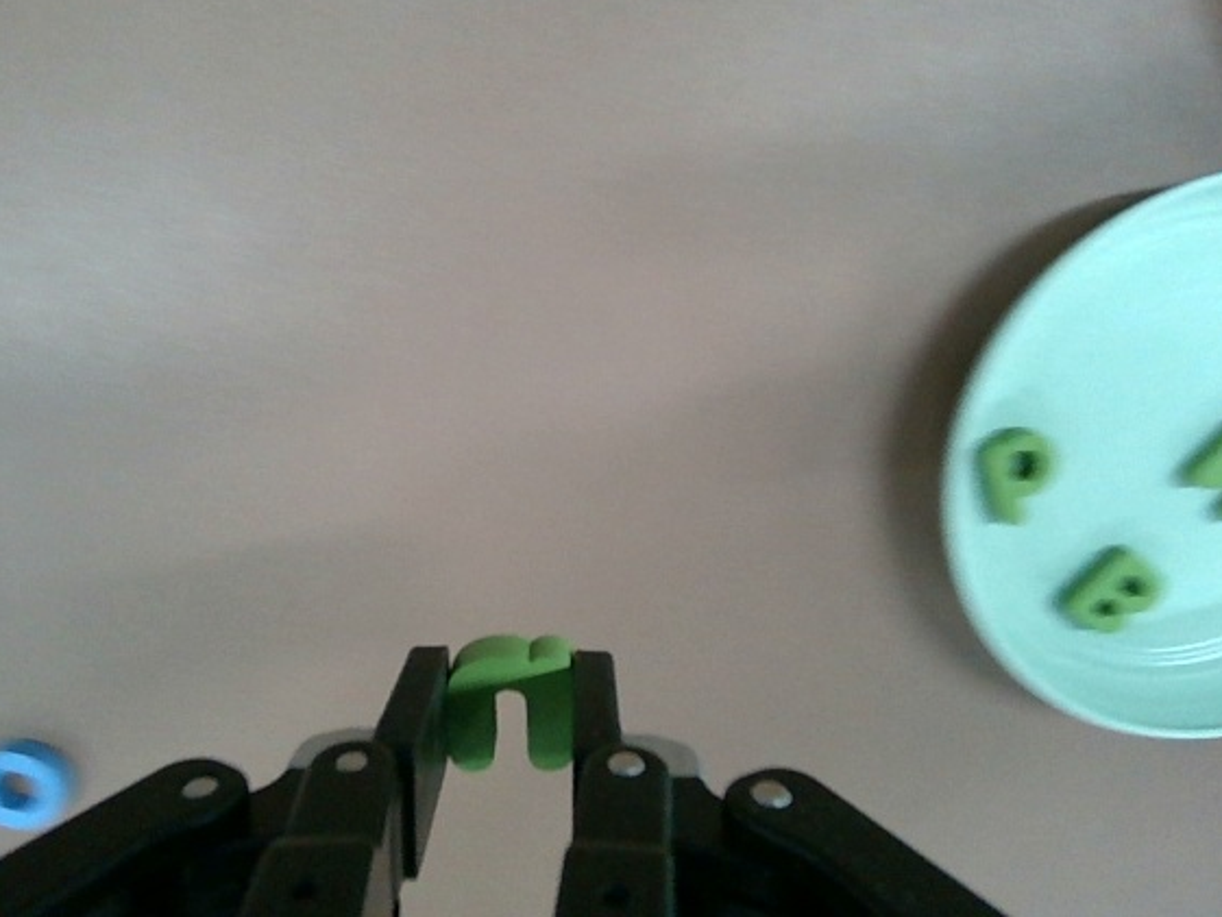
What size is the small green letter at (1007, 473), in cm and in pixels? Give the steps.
Actual span ≈ 3.0 cm
Endpoints: (987, 506), (1034, 432)
Span in pixels = √((1034 − 987)² + (506 − 432)²) = 88 px
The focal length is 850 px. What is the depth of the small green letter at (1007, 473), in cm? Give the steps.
Depth = focal length × actual span ÷ span in pixels = 850 × 3.0 ÷ 88 = 29.0 cm
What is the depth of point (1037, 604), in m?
0.310
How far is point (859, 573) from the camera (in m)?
0.312
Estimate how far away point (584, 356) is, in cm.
29.1
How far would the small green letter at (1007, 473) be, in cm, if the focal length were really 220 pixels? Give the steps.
Depth = focal length × actual span ÷ span in pixels = 220 × 3.0 ÷ 88 = 7.5 cm
